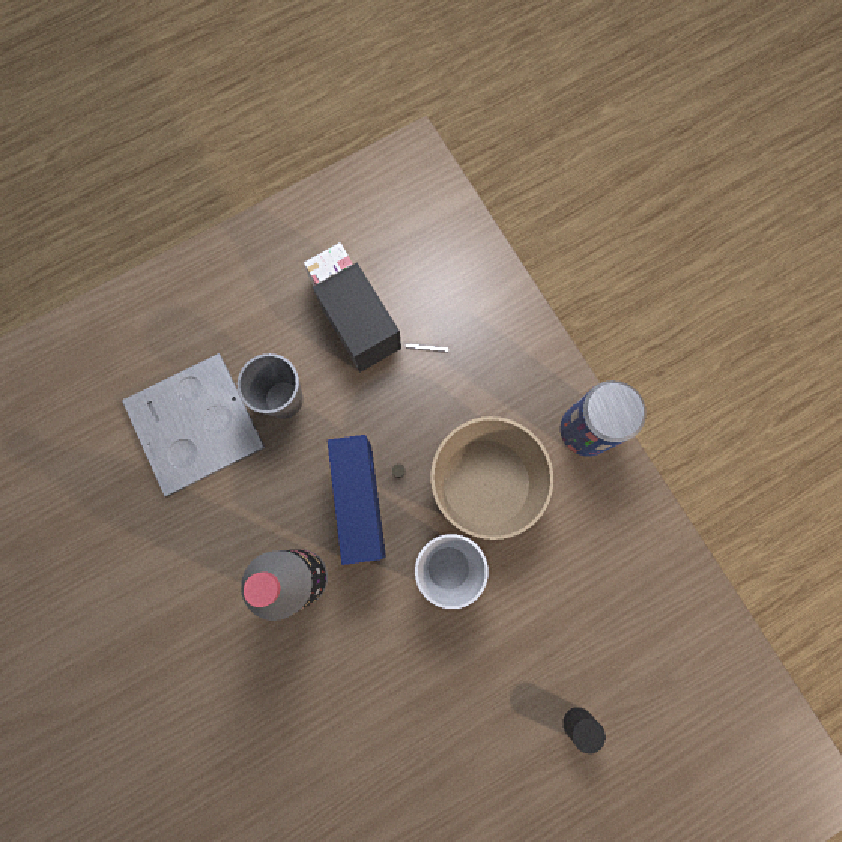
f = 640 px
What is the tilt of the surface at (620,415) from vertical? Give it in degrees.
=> 90
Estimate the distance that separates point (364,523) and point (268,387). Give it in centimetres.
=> 22.5
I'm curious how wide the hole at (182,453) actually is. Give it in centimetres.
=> 3.6
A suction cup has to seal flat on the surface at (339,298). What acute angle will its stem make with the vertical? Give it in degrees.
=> 0
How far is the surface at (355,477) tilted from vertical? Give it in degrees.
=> 90
